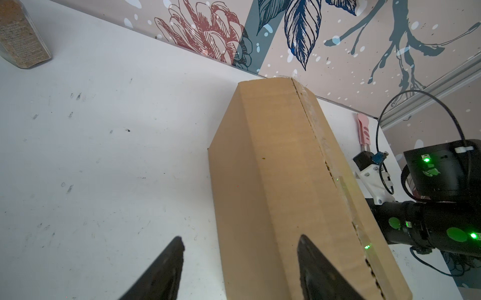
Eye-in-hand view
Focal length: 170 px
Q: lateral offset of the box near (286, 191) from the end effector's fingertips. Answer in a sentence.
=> Compared with the fingertips, the box near (286, 191) sits off to the side by 0.044m to the right.
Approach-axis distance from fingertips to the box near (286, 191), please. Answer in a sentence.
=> Along the gripper's pointing direction, the box near (286, 191) lies ahead of the fingertips by 0.057m.
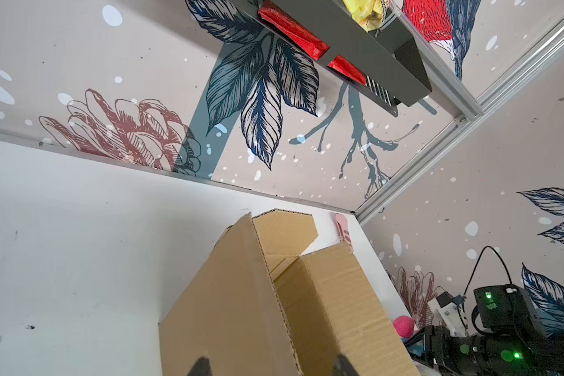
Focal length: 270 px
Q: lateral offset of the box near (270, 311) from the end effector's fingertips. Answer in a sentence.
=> Compared with the fingertips, the box sits off to the side by 0.002m to the right.
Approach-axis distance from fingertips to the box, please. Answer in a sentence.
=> Along the gripper's pointing direction, the box lies ahead of the fingertips by 0.083m.
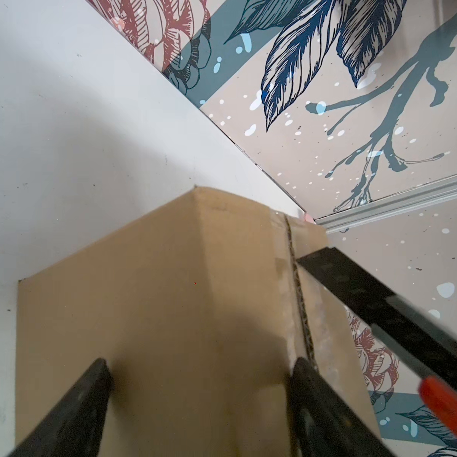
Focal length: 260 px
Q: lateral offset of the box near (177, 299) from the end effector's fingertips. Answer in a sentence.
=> Compared with the fingertips, the box sits off to the side by 0.005m to the left.
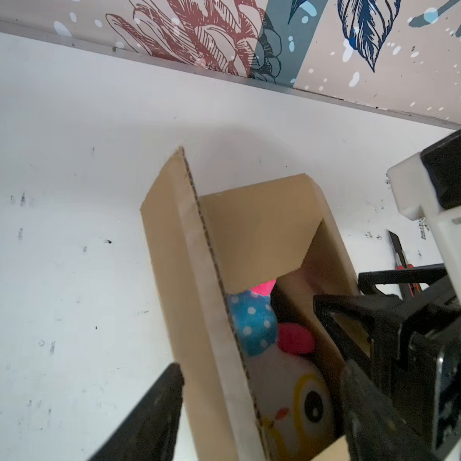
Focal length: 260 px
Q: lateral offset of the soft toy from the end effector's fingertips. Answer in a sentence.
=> Compared with the fingertips, the soft toy sits off to the side by 0.024m to the right.
